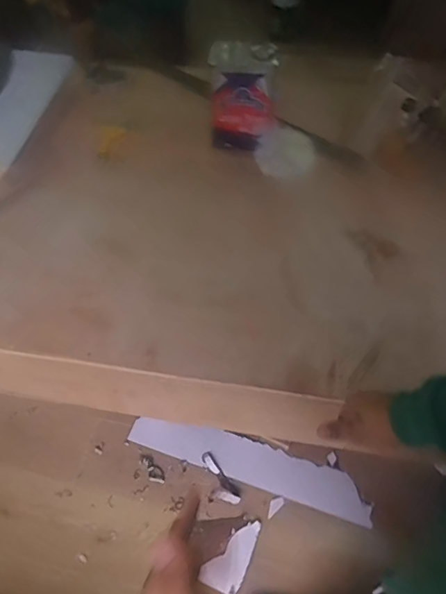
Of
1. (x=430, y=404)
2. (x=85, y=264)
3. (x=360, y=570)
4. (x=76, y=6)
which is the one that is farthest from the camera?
(x=76, y=6)

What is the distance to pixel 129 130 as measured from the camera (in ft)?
3.961

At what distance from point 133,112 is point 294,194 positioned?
21.06 inches

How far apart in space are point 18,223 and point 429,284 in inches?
35.12

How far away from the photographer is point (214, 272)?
0.917 metres

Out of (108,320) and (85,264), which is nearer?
(108,320)

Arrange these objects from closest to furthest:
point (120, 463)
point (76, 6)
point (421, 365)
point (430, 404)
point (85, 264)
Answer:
1. point (430, 404)
2. point (421, 365)
3. point (85, 264)
4. point (120, 463)
5. point (76, 6)

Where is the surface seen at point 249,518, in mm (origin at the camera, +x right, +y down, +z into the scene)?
(70, 583, 1167)

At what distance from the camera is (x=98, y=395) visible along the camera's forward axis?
93.7cm

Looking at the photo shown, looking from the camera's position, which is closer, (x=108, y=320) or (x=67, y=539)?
(x=108, y=320)

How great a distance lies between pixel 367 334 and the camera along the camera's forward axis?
0.839 m

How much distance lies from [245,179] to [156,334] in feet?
1.477

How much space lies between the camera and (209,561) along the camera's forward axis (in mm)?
1107

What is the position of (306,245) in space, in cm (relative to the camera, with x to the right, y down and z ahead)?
(17.4, -10.7, 92.9)

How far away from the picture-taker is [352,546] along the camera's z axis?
3.704ft

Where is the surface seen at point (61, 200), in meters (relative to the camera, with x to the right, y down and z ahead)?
(-0.384, -0.230, 1.052)

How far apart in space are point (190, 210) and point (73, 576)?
37.60 inches

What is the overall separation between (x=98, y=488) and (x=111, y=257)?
675mm

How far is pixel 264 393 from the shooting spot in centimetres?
78.0

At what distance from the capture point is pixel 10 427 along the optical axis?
127.8 centimetres

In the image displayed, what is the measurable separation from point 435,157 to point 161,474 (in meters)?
1.072

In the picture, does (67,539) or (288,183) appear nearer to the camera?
(288,183)

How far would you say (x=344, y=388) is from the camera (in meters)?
0.781
